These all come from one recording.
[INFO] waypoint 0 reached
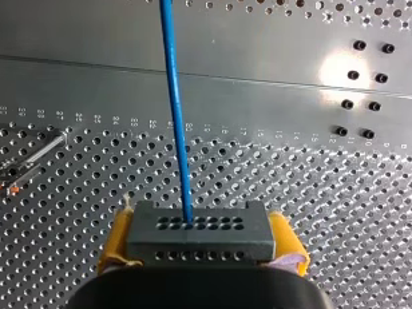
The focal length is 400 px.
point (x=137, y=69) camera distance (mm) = 423
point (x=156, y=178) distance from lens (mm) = 456
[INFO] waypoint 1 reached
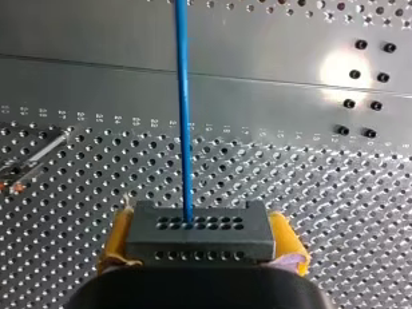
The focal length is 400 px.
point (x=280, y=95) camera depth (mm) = 436
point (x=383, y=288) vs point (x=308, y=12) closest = point (x=308, y=12)
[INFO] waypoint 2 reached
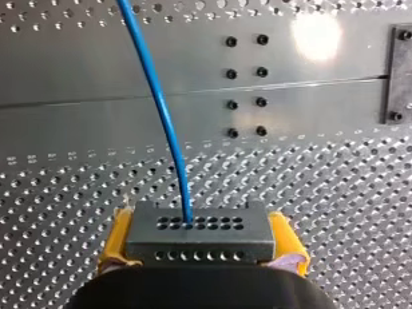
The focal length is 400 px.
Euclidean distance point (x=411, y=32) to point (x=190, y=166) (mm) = 252
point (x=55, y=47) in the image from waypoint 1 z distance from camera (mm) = 413
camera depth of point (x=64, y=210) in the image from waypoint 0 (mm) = 462
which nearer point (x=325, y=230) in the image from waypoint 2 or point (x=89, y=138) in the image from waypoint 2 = point (x=89, y=138) in the image from waypoint 2
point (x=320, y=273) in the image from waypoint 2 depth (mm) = 488
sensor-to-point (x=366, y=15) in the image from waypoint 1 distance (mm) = 416
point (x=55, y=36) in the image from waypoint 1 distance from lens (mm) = 410
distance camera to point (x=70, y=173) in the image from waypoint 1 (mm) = 451
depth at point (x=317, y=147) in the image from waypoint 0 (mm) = 453
